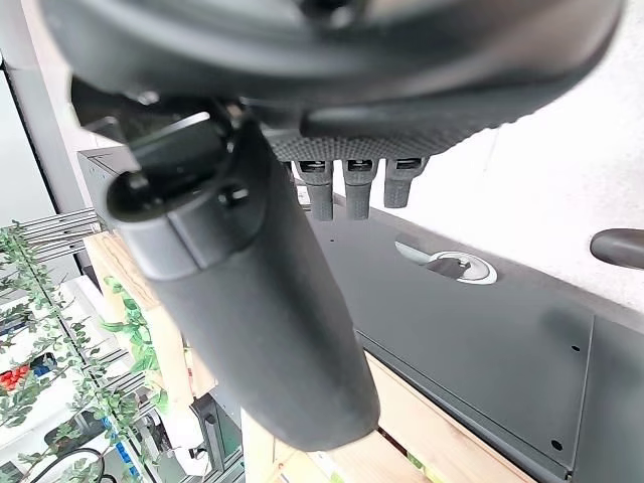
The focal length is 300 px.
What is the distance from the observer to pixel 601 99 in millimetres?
449

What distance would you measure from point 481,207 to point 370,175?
0.564 meters

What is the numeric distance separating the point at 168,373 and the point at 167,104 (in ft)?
2.702

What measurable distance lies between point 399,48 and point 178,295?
66mm

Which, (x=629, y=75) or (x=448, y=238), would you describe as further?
(x=448, y=238)

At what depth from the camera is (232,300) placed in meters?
0.070

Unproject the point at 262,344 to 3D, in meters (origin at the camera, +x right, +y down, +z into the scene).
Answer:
(-0.014, 0.023, 0.075)

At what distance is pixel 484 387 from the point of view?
0.394 metres

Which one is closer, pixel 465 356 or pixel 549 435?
pixel 549 435

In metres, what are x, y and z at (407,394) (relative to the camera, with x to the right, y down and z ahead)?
(0.113, 0.186, 0.390)

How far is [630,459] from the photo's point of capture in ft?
1.057

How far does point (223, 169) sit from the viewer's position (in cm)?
6.0

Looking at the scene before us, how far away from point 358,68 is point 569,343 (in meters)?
0.578

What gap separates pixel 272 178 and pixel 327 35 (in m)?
0.029

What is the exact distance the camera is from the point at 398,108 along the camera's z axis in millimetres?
62

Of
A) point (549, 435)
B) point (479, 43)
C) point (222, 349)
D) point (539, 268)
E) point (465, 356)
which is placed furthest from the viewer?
point (539, 268)

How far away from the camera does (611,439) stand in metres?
0.342

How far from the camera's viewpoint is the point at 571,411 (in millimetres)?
370

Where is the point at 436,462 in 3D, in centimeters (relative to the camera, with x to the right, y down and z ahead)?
(12.8, 23.1, 33.0)

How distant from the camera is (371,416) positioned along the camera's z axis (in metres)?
0.111

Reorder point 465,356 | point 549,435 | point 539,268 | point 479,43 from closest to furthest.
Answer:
point 479,43 < point 549,435 < point 465,356 < point 539,268

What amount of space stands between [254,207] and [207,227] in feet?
0.033
